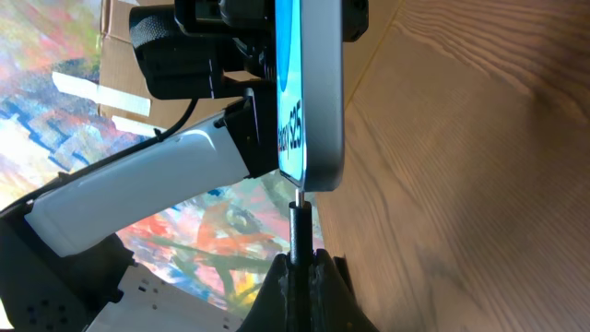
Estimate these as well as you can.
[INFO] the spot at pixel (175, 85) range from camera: 22.8 centimetres
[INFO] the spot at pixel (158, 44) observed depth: 20.9 centimetres
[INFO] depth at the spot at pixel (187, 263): 112.4 centimetres
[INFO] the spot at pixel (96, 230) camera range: 25.4 centimetres
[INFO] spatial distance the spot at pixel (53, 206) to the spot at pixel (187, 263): 96.9 centimetres
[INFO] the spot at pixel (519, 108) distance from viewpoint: 31.4 centimetres
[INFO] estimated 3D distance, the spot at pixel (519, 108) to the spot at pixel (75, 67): 87.5 centimetres
